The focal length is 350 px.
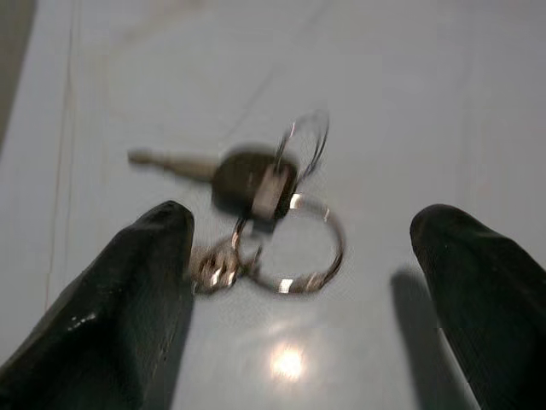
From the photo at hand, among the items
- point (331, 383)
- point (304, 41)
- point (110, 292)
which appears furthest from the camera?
point (304, 41)

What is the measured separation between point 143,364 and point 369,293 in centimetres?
7.1

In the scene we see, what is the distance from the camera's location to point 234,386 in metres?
0.093

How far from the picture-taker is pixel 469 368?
75mm

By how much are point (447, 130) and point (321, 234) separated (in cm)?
9.1

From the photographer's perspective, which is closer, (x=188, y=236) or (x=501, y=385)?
(x=501, y=385)

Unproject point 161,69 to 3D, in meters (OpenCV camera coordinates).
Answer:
(-0.062, -0.073, 0.192)

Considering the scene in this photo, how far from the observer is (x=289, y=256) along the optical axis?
4.65 inches

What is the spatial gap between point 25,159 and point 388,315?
0.156 metres

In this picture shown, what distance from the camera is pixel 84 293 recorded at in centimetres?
6.0

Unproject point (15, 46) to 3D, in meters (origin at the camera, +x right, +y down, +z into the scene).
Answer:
(-0.152, -0.091, 0.206)

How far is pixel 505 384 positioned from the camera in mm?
65

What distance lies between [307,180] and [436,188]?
0.053m

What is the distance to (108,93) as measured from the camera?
177mm

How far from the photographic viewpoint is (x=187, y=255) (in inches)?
3.79

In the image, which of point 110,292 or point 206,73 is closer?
point 110,292

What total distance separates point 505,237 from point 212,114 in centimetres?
13.2

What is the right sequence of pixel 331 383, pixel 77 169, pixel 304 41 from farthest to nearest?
pixel 304 41
pixel 77 169
pixel 331 383

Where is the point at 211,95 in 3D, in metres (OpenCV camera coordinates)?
(-0.031, -0.054, 0.178)

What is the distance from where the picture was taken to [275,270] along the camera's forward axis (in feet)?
0.377

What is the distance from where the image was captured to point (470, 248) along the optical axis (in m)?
0.074

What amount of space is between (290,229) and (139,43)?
163 mm
